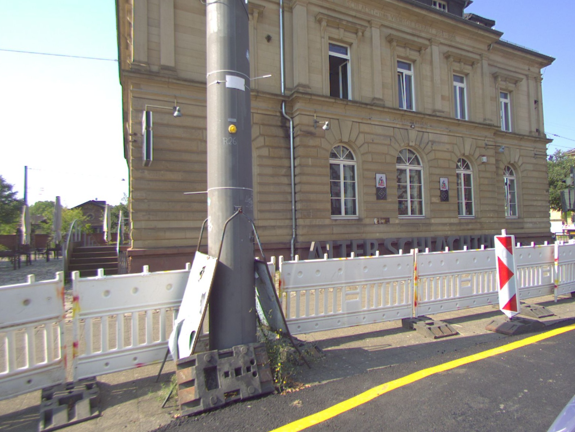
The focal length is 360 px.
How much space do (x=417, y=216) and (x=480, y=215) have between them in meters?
3.98

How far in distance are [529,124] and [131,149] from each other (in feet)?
64.7

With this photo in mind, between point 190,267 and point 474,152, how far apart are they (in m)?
13.2

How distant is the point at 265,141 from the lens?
12403mm

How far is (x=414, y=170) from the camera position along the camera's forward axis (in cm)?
1560

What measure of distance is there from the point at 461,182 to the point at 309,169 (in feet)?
28.0

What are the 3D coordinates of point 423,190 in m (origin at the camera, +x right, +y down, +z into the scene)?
(5.85, -1.04, 15.07)

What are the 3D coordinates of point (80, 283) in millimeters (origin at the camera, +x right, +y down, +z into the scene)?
(-5378, 1689, 9617)

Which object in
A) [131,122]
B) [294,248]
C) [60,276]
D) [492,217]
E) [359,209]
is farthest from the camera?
[492,217]

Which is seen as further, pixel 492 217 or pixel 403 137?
pixel 492 217

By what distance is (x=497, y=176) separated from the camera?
650 inches

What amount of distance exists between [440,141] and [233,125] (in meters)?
13.9

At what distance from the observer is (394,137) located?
14129mm

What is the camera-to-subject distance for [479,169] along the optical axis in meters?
16.2

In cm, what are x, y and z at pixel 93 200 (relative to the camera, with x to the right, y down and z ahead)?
(-3673, -280, 6978)

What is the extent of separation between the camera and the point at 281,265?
12339 millimetres

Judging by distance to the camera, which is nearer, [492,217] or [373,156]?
[373,156]

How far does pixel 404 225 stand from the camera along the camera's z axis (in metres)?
14.1

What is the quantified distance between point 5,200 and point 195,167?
124 feet

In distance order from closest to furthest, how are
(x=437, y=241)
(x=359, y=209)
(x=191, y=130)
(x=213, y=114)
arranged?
(x=213, y=114)
(x=191, y=130)
(x=359, y=209)
(x=437, y=241)

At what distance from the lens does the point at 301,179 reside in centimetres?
1234

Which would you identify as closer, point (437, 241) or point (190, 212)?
point (190, 212)

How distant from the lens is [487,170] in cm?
1628
